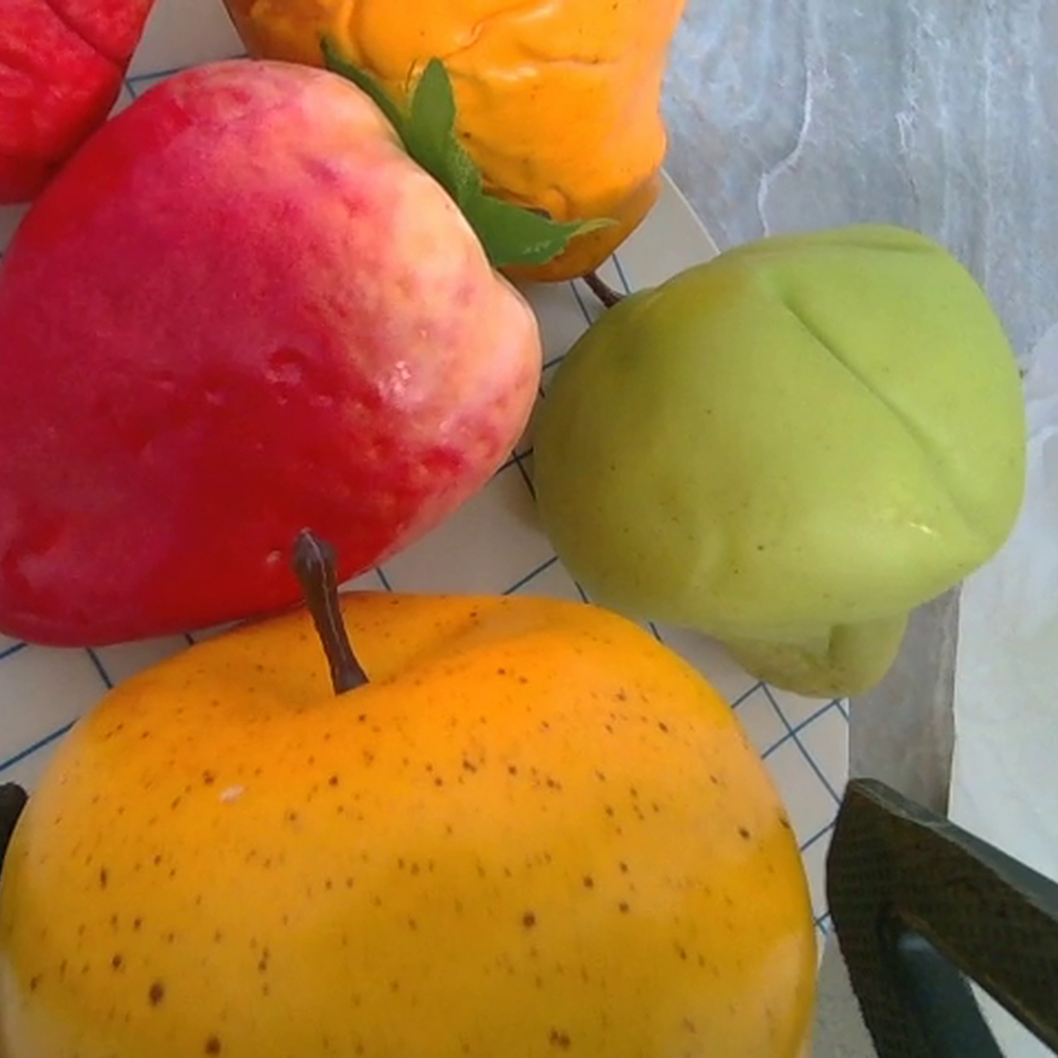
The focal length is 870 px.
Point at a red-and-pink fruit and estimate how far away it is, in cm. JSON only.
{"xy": [203, 353], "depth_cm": 8.4}
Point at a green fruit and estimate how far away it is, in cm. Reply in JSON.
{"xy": [776, 439], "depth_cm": 10.9}
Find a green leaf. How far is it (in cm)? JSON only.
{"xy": [519, 230], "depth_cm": 10.8}
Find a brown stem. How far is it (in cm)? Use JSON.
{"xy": [331, 620], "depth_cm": 8.2}
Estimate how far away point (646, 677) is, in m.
0.077
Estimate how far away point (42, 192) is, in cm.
9.2
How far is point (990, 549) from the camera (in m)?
0.120
